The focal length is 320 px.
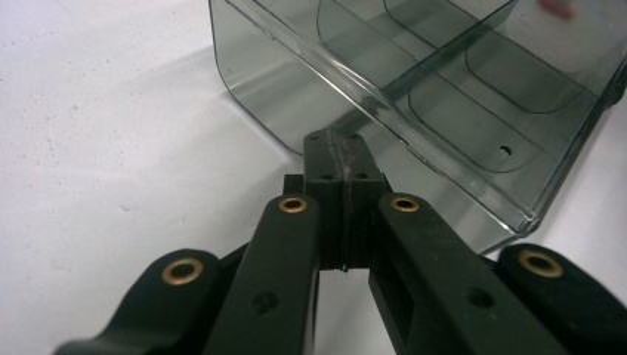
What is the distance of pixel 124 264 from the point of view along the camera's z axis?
98mm

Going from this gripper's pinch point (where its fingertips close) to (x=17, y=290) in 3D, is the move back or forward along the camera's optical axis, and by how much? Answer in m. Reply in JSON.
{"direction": "back", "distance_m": 0.018}

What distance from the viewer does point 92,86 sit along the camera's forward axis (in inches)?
5.18

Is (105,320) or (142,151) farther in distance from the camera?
(142,151)

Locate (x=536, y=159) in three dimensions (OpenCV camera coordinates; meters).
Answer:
(0.110, -0.009, 0.157)

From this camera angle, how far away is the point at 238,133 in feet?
0.435

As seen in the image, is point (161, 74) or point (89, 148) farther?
point (161, 74)

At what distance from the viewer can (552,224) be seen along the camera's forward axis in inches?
5.46

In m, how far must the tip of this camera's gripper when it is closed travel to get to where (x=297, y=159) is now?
0.026

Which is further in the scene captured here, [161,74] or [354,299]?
[161,74]

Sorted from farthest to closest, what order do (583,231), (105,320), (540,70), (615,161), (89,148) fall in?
(540,70)
(615,161)
(583,231)
(89,148)
(105,320)

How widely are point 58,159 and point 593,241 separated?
0.216 meters

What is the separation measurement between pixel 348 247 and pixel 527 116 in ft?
0.512

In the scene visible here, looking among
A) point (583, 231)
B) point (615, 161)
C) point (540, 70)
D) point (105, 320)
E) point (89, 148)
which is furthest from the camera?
point (540, 70)

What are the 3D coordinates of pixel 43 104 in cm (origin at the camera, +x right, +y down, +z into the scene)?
(-10.4, -2.8, 12.3)

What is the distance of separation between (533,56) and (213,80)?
194 millimetres

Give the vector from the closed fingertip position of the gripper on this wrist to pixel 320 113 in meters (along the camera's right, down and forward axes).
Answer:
(-0.002, -0.023, 0.030)

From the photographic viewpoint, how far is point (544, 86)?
0.610 feet

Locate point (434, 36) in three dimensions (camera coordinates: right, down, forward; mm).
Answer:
(70, -83, 186)

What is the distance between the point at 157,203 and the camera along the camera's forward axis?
11.1cm

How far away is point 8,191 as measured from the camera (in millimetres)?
103

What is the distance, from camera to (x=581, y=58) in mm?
211

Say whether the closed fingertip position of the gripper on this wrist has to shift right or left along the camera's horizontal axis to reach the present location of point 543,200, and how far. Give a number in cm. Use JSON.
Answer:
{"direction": "right", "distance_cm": 9.9}

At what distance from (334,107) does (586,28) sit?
0.749 feet

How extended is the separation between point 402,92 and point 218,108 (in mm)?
89

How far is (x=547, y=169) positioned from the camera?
155 millimetres

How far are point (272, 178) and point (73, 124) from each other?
0.078 m
